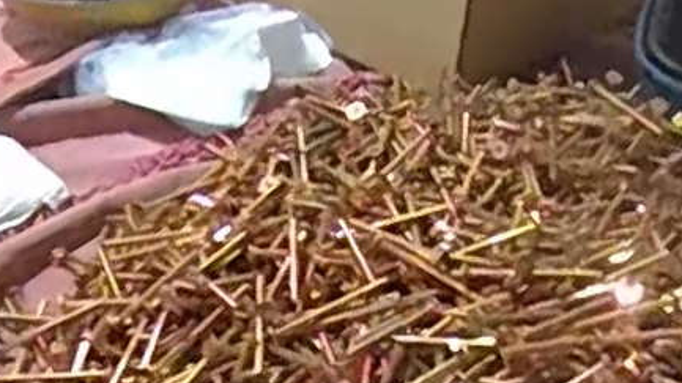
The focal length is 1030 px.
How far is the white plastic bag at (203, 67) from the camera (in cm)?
84.1
